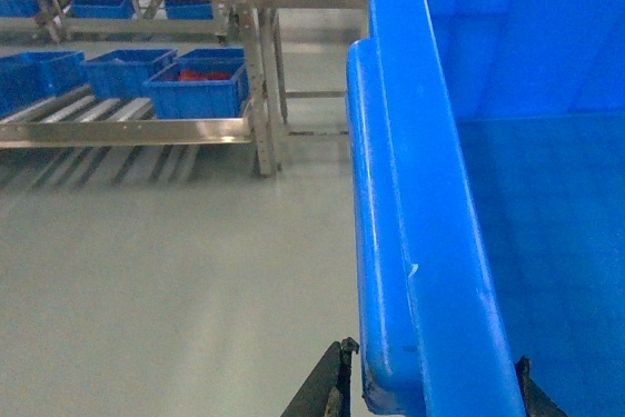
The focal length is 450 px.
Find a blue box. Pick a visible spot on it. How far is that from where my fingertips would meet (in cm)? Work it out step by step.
Where the fingertips would meet: pixel (405, 359), depth ≈ 10.0 cm
Blue box: pixel (206, 103), depth ≈ 167.6 cm
Ahead = object depth − fingertip depth = 167.6 − 10.0 = 157.6 cm
Right of the fingertips ≈ -60.6 cm
Down from the fingertips ≈ -59.9 cm
Distance = √(ahead² + right² + down²) = √(157.6² + (-60.6)² + (-59.9)²) = 179.2 cm
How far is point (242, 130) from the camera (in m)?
1.725
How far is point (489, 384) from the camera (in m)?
0.079
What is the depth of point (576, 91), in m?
0.291
